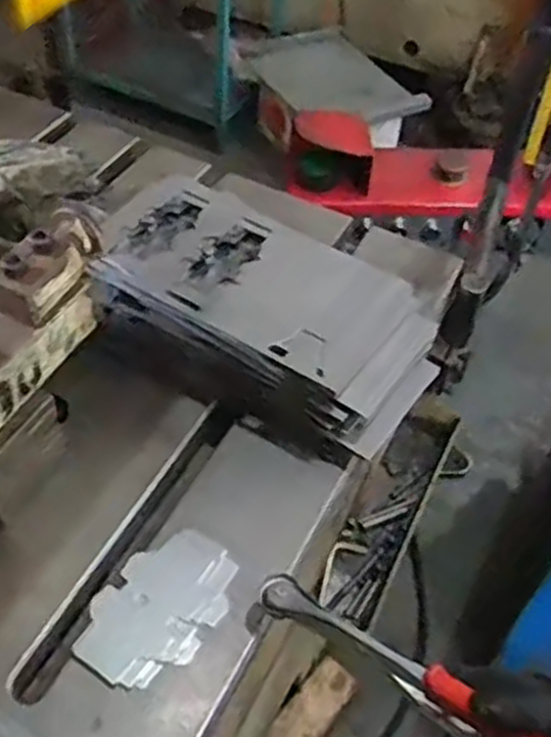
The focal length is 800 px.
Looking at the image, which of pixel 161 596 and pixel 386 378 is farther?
pixel 386 378

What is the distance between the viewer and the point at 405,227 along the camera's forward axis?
4.409 feet

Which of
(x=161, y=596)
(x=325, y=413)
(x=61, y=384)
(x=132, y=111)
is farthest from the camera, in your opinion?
(x=132, y=111)

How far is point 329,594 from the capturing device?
889mm

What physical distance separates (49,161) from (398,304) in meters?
0.391

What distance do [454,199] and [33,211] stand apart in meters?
0.764

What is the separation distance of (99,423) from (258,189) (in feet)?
1.159

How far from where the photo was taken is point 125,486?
64.1cm

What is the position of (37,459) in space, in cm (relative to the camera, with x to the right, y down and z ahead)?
(-18.9, 7.1, 63.8)

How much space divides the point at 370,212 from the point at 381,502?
55.5 centimetres

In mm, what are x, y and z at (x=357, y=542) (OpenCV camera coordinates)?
(93, 195, 918)

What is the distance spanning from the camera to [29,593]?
0.585 metres

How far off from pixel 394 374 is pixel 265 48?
2.188 m

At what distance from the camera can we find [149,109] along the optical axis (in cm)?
269.5

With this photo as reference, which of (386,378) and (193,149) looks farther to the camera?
(193,149)

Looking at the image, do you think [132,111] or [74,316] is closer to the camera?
[74,316]

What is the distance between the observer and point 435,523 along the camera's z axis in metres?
1.907

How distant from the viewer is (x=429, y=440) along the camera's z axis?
996 millimetres

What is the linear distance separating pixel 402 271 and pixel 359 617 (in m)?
0.370

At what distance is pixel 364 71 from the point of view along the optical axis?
268.0 centimetres

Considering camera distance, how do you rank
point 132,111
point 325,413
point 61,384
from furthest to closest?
point 132,111
point 61,384
point 325,413

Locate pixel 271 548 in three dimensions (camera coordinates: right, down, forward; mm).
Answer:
(-3, 142, 647)

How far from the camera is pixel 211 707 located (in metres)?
0.543
